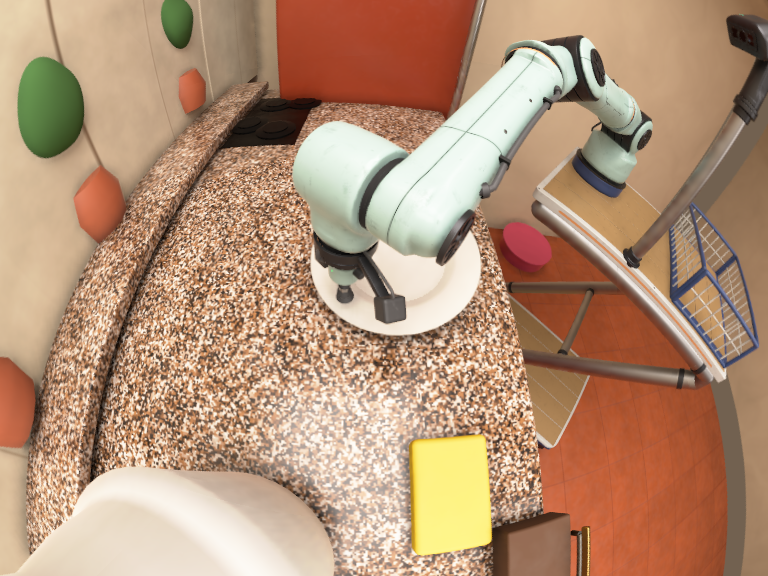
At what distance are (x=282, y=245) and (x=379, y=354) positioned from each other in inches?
9.38

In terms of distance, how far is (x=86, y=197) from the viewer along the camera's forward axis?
1.024 feet

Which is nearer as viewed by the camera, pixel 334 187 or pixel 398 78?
pixel 334 187

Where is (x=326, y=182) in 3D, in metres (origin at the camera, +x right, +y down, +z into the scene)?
(-0.043, -0.079, 0.210)

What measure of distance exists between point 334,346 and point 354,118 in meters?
0.671

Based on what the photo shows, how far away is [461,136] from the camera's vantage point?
0.677ft

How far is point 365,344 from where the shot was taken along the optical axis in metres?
0.384

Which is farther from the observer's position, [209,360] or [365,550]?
[209,360]

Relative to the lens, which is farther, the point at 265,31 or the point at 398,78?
the point at 265,31

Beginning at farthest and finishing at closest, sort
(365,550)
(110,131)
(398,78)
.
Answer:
(398,78), (110,131), (365,550)

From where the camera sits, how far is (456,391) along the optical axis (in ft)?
1.179

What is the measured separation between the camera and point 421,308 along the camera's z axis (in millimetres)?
400

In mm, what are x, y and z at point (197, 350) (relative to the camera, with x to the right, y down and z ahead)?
(-257, 86, 347)

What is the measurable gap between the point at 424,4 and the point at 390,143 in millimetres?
750

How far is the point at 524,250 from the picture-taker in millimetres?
1698

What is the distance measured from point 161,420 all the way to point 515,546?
45.3cm

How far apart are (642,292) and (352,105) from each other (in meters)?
0.943

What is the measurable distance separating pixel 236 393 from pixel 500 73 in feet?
1.541

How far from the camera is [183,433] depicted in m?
0.282

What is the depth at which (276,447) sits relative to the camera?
296 millimetres

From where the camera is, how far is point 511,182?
1.591 meters

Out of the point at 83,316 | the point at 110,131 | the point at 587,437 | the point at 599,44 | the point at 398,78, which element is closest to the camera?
the point at 83,316

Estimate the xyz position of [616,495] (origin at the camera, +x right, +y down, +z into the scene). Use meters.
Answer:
(1.254, 1.119, 0.962)
